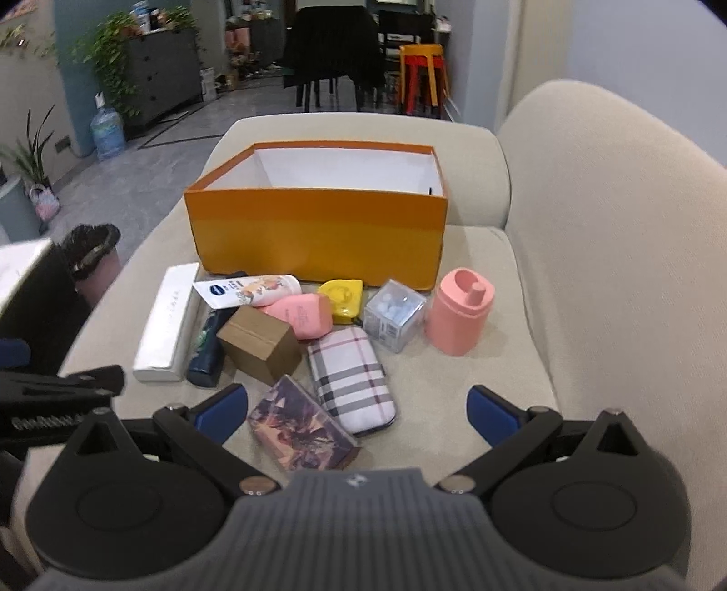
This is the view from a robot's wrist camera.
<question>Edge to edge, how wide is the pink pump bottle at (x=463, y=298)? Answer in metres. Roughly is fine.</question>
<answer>0.05 m</answer>
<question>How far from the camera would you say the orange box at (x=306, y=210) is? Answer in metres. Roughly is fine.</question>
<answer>0.33 m</answer>
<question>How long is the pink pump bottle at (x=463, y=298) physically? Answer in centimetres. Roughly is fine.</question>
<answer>8 cm</answer>
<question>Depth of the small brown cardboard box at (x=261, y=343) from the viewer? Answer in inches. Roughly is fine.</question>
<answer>11 in</answer>
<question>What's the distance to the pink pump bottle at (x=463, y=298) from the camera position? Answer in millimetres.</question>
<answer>290 mm</answer>
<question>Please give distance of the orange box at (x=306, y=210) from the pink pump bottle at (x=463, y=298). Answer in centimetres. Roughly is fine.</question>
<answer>17 cm</answer>
